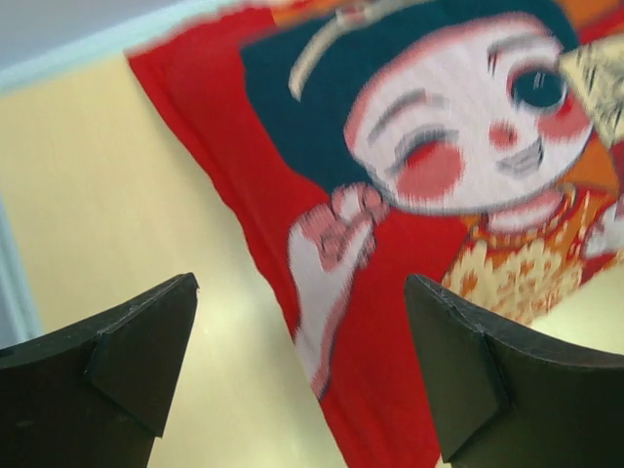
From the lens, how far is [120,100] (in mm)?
396

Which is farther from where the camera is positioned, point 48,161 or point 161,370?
point 48,161

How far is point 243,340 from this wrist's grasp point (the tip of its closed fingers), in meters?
0.247

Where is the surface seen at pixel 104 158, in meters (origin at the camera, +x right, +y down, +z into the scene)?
(-0.215, -0.083, 0.388)

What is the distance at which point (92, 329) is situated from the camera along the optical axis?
91 millimetres

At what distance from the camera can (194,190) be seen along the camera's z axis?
39.0 cm

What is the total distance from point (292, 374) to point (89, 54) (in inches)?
15.43

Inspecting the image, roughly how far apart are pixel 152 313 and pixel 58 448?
0.043 metres

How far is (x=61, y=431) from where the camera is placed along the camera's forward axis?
7.2 cm

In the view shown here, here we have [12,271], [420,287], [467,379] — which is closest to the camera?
[467,379]

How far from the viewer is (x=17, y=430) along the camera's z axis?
6.2cm

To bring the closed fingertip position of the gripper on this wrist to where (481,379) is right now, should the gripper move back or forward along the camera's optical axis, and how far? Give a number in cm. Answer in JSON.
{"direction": "back", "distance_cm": 6.6}

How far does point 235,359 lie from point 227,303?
2.14 inches

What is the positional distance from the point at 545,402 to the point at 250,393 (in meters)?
0.345

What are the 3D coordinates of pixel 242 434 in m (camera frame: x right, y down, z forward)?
(-0.069, 0.186, 0.362)

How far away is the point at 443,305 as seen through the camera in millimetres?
108

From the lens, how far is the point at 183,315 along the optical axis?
0.138m

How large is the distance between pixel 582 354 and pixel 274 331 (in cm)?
32.5

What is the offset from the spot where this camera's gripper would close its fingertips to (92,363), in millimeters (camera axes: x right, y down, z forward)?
(-42, 10, -68)

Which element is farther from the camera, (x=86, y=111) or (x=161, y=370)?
(x=86, y=111)

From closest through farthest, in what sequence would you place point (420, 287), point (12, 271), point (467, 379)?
point (467, 379) → point (420, 287) → point (12, 271)

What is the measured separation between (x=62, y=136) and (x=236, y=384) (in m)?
0.308

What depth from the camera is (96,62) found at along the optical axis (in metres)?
0.398

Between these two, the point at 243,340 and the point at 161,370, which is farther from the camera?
the point at 243,340

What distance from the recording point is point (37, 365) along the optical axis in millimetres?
66

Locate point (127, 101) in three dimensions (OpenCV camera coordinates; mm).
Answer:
(-196, -144, 396)

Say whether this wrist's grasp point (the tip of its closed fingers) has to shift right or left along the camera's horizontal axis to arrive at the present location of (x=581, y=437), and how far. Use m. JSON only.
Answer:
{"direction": "right", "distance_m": 0.046}
